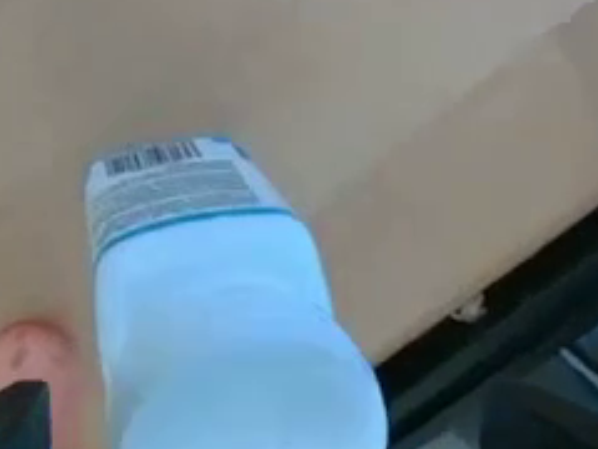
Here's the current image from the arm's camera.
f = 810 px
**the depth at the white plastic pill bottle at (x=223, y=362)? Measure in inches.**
4.3

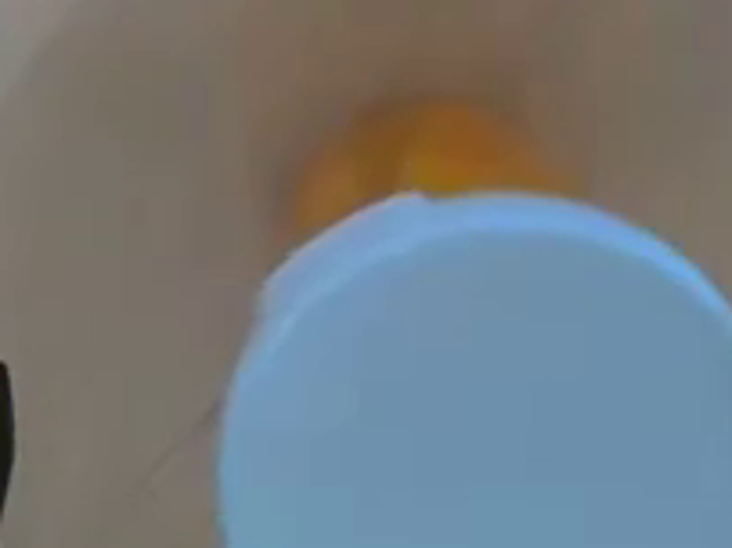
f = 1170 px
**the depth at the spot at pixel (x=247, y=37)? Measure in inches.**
5.7

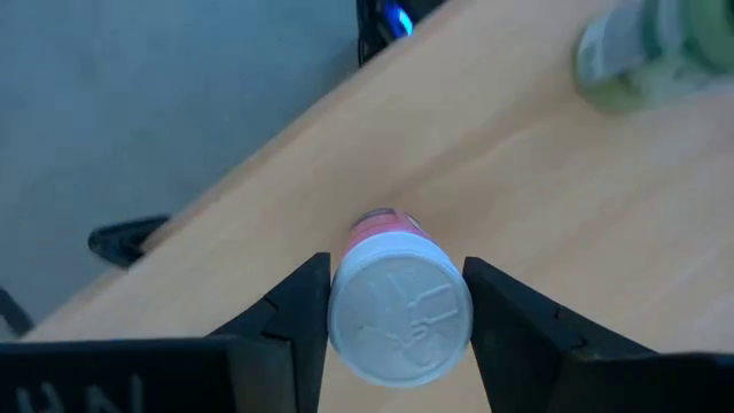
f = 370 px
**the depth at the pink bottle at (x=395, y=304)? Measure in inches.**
3.6

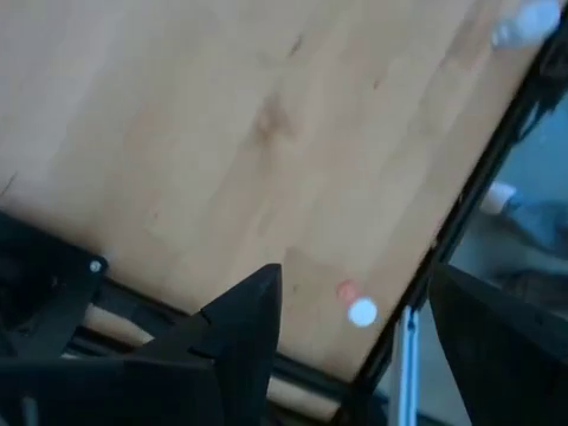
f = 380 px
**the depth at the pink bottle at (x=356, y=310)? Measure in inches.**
14.1

